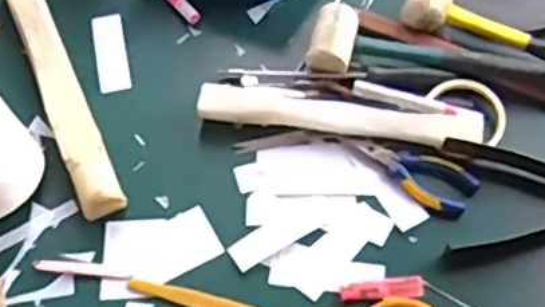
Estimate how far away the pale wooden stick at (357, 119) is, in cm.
80.1
